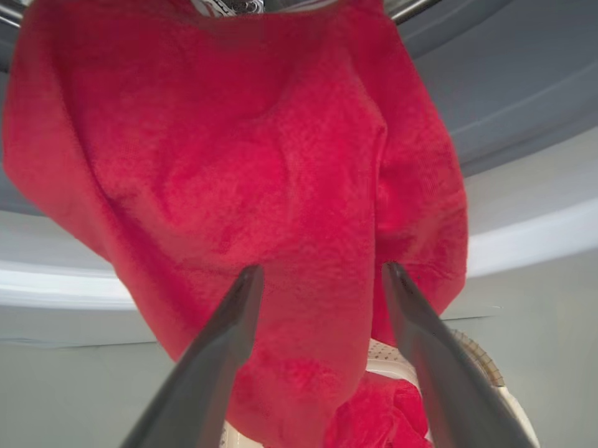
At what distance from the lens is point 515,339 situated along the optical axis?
14.26 inches

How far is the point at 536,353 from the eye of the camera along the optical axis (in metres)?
0.36

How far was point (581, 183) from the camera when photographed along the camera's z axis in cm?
10.8

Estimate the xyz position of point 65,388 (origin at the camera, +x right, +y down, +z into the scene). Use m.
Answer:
(-0.250, 0.176, 0.323)

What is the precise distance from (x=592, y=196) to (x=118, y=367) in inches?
16.84

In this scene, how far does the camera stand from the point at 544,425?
0.32 meters

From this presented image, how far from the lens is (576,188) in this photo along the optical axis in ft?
0.36

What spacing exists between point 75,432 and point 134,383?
0.222 ft

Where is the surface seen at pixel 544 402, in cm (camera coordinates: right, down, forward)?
(29.7, 21.6, 33.0)

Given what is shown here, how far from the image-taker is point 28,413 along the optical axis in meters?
0.31

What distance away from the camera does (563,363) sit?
1.153 feet

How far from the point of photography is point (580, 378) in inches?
13.52

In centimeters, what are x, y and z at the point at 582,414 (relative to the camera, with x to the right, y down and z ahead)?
(34.6, 23.3, 32.4)

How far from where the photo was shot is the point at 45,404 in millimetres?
315
